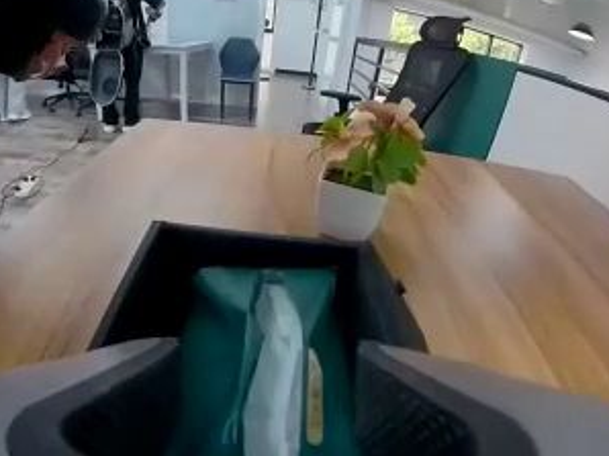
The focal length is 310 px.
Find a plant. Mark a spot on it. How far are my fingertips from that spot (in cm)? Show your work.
Where the fingertips would meet: at (255, 335), depth ≈ 10.7 cm
Plant: at (370, 150), depth ≈ 27.4 cm
Forward = object depth − fingertip depth = 27.4 − 10.7 = 16.7 cm
Right of the fingertips ≈ 9.5 cm
Down from the fingertips ≈ -9.0 cm
Straight-line distance = √(forward² + right² + down²) = √(16.7² + 9.5² + (-9.0)²) = 21.2 cm
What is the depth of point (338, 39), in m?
3.55
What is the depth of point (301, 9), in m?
4.74
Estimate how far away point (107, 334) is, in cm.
11.0
